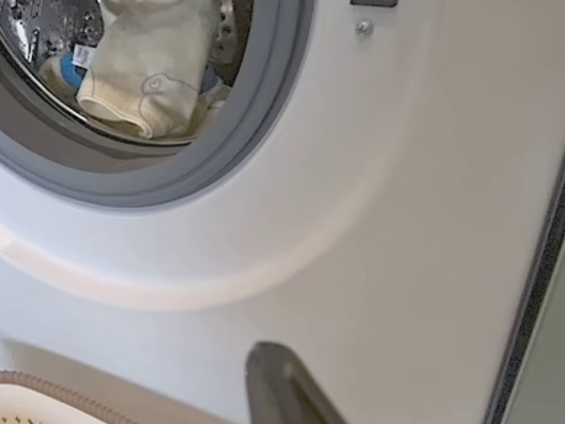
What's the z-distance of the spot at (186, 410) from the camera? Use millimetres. approx. 573 millimetres
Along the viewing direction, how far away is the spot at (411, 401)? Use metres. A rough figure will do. approx. 0.47 metres
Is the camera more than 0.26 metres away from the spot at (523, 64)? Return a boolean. true
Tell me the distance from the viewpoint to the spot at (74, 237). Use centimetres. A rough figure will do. approx. 53 centimetres
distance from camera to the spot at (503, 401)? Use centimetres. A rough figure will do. approx. 44 centimetres
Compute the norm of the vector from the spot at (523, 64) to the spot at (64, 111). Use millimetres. approx. 357 millimetres
